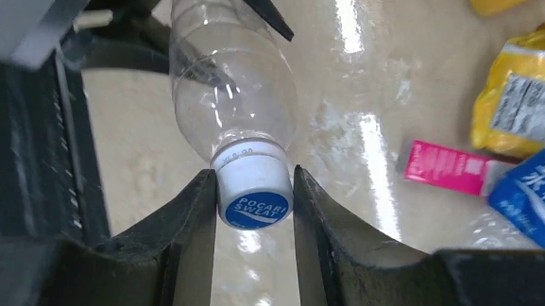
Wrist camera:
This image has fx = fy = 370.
### Which side of the image should the pink packet at (434, 165) move toward to become horizontally centred?
(A) right
(B) left
B

### Is the tool center point of the end effector to the left of the yellow snack packet at (512, 125)?
(A) No
(B) Yes
B

### Would the fingertips end up short of the yellow snack packet at (512, 125) if the gripper moved forward exactly 6.6cm?
(A) No
(B) Yes
B

